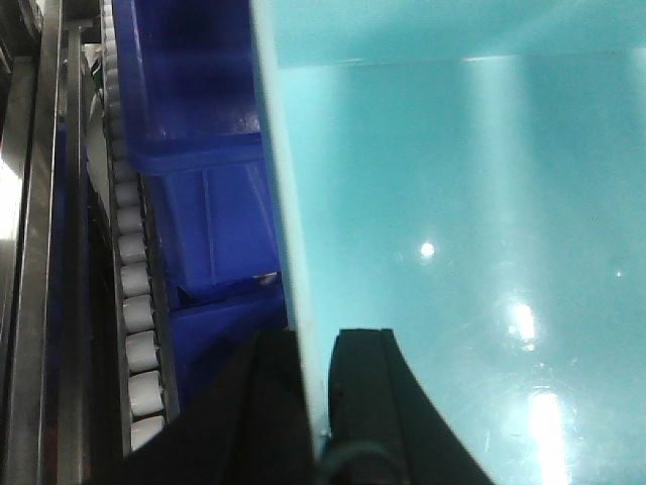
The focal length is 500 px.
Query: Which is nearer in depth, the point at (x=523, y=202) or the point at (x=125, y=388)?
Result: point at (x=523, y=202)
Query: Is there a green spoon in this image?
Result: no
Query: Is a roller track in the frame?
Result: yes
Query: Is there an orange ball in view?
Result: no
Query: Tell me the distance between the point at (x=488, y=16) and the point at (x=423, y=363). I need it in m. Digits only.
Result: 0.147
